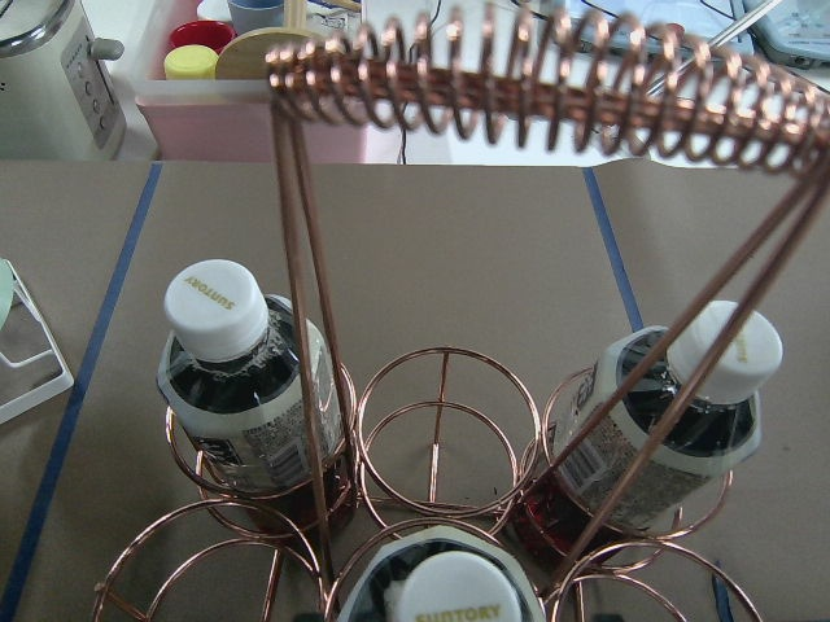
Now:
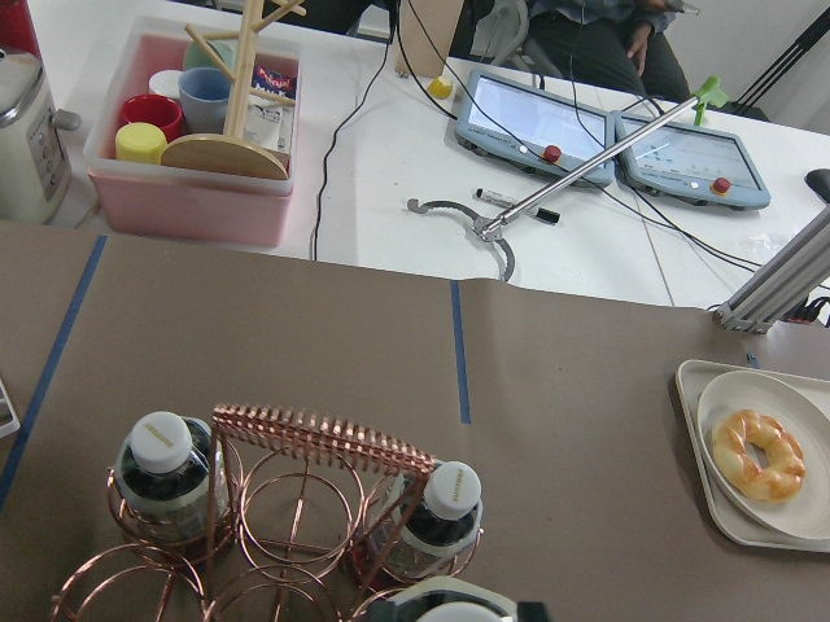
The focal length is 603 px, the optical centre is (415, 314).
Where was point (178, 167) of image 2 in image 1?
[234, 79]
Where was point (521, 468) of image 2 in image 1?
hidden
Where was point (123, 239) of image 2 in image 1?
[182, 164]
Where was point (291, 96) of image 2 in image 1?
[356, 2]
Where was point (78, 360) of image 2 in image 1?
[138, 301]
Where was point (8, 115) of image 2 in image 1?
[35, 35]
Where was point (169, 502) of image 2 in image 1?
[244, 414]
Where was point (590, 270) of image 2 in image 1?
hidden
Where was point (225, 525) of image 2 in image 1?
[338, 472]
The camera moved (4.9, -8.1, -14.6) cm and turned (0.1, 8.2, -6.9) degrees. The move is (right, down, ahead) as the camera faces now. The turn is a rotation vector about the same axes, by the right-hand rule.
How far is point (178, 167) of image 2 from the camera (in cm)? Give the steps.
Same point in image 1: (234, 79)
Lens distortion: small
Corrected for the turn = (234, 79) rotated by (-0.1, -8.2, 6.9) degrees = (167, 42)
Parallax in y = 42 - 167 = -125 px
Pixels from centre = 42 - 314 = -272 px
Depth = (focal length * move down - pixels from centre * move ahead) / parallax = (603 * (-8.1) - (-272) * (-14.6)) / (-125) = (-4884.3 - 3971.2) / (-125) = -8855.5 / (-125) = 70.8 cm
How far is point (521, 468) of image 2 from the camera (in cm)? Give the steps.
Same point in image 1: hidden, so can't triangulate
Depth by eye: about 60.7 cm
